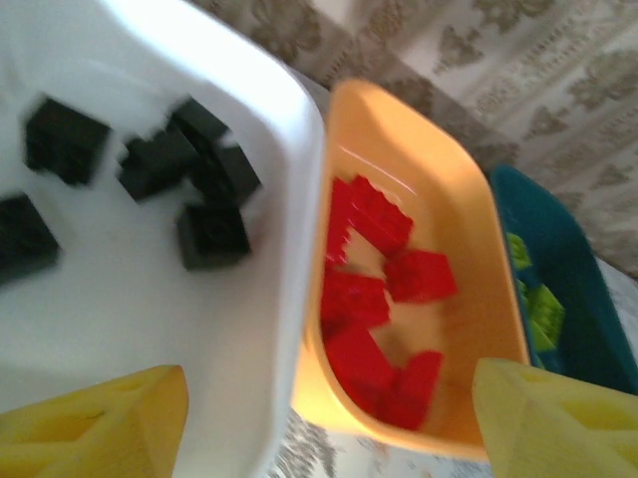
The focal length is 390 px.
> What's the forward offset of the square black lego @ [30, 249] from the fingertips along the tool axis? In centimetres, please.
Around 7 cm
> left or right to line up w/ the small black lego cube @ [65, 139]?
Left
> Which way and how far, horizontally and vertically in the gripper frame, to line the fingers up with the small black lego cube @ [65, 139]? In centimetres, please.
12 cm to the left / 4 cm up
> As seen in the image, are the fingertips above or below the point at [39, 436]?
Above
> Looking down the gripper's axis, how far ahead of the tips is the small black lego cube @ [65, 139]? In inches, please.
Around 4 in
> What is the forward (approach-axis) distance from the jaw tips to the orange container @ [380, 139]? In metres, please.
Around 0.26 m
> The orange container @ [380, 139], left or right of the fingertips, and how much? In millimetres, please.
46 mm to the right
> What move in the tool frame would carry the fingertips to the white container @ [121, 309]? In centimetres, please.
10 cm to the left / 4 cm down / 8 cm forward
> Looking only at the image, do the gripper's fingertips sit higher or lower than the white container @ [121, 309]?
Lower
